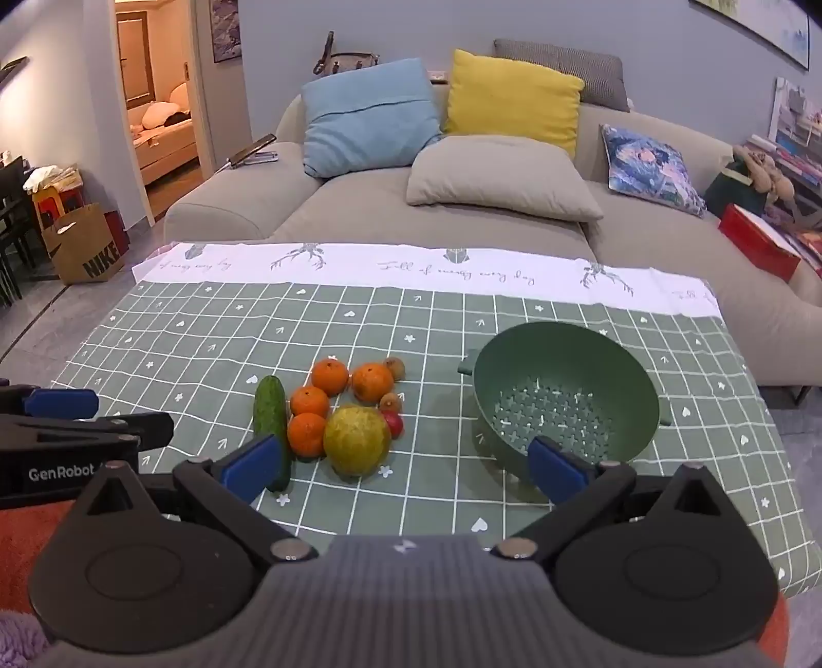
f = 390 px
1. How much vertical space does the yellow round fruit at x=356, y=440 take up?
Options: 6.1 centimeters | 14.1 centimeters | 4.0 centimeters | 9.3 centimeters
6.1 centimeters
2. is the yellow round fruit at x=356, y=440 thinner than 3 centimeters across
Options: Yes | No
No
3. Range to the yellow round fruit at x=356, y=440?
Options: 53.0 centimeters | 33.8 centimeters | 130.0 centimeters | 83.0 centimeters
33.8 centimeters
